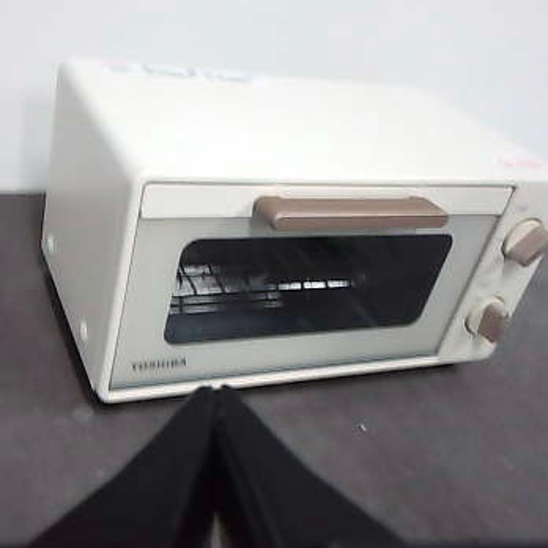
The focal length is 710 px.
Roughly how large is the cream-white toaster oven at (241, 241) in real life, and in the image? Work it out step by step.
Real size ≈ 39.9 cm
Endpoints: (44, 226), (536, 264)
Size in the image = √((536 − 44)² + (264 − 226)²) = 493 px
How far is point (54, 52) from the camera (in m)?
0.727
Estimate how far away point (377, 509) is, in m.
0.500
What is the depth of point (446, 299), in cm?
57.9
